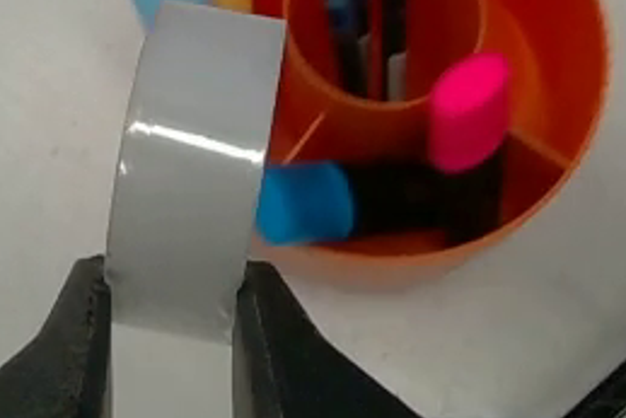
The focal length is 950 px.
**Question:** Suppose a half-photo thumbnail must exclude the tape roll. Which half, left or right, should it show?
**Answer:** Right.

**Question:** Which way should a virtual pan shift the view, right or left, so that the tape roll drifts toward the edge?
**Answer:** Right.

